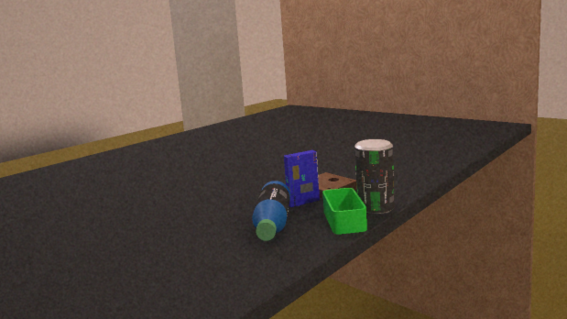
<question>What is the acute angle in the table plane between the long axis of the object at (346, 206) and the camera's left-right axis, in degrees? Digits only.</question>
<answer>85</answer>
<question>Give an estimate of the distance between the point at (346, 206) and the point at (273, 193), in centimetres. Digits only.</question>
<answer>14.8</answer>
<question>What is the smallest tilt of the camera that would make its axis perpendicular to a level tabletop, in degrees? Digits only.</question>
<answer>74</answer>
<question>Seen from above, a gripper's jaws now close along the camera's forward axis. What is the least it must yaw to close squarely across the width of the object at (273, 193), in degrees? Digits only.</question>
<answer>85</answer>
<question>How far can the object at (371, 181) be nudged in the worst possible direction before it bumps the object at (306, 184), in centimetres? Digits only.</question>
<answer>8.0</answer>
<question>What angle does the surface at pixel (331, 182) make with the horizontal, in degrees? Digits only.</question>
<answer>4</answer>
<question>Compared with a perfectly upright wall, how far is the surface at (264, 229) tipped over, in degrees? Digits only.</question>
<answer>1</answer>
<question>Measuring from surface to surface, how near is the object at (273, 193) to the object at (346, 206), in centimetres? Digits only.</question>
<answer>6.0</answer>
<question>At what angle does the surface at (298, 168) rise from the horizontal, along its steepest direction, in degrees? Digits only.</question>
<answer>90</answer>
